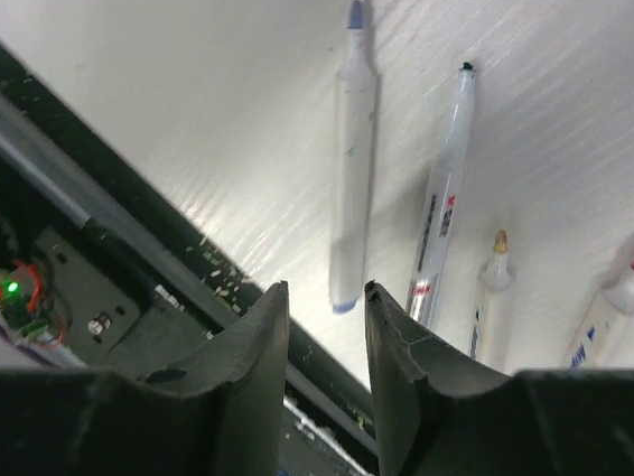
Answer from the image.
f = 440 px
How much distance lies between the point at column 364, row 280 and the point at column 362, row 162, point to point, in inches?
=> 2.0
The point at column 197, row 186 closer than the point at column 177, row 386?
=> Nope.
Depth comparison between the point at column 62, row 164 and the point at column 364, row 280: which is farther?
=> point at column 62, row 164
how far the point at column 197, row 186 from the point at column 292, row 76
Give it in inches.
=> 2.6
